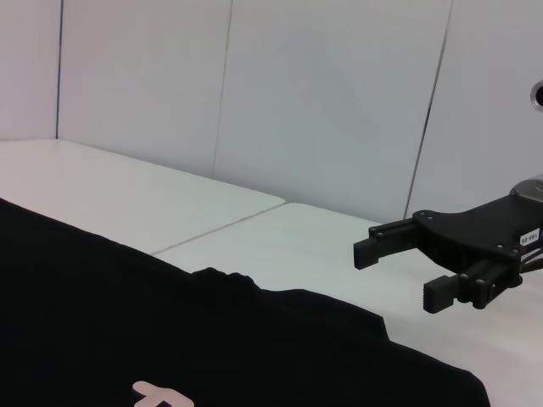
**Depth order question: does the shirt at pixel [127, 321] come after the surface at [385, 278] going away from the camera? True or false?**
False

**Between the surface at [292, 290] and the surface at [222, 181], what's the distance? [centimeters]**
49.1cm

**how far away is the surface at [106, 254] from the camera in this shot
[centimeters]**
55.4cm

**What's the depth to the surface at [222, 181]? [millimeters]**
984mm

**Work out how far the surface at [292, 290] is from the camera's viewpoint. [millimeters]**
523mm

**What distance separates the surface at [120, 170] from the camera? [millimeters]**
933mm

